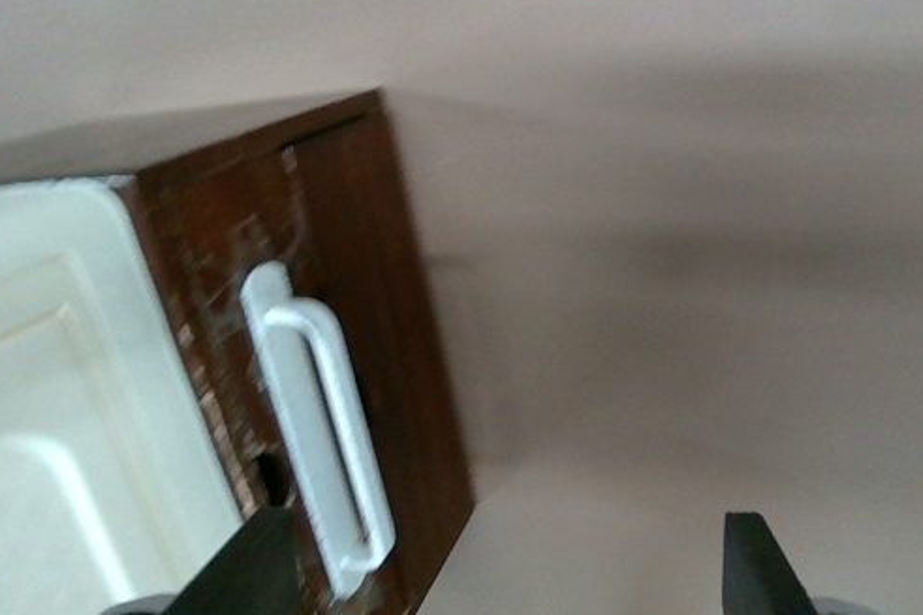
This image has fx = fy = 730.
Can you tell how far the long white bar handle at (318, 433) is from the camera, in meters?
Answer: 0.394 m
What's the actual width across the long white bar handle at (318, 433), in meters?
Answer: 0.043 m
